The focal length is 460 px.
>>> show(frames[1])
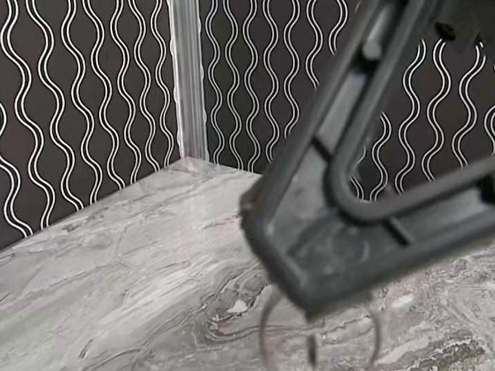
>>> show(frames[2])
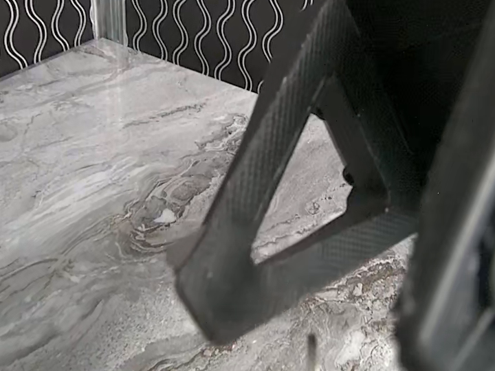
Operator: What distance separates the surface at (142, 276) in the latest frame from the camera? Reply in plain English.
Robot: The distance between the lens and the surface at (142, 276) in the latest frame is 0.431 m.
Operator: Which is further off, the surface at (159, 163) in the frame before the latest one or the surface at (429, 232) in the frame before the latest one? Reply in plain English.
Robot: Of the surface at (159, 163) in the frame before the latest one and the surface at (429, 232) in the frame before the latest one, the more distant from the viewpoint is the surface at (159, 163) in the frame before the latest one.
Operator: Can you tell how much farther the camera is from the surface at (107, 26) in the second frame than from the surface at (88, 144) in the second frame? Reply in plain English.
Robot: Relative to the camera, the surface at (107, 26) in the second frame is deeper than the surface at (88, 144) in the second frame by 0.245 m.
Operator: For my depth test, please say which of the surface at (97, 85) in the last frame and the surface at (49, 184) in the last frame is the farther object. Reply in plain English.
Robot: Of the surface at (97, 85) in the last frame and the surface at (49, 184) in the last frame, the one sitting further away is the surface at (97, 85) in the last frame.
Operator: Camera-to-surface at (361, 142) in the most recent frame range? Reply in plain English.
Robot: The surface at (361, 142) in the most recent frame appears at a camera distance of 0.118 m.
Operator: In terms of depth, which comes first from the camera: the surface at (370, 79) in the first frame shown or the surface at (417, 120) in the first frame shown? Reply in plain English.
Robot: Of the surface at (417, 120) in the first frame shown and the surface at (370, 79) in the first frame shown, the one nearer the lens is the surface at (370, 79) in the first frame shown.
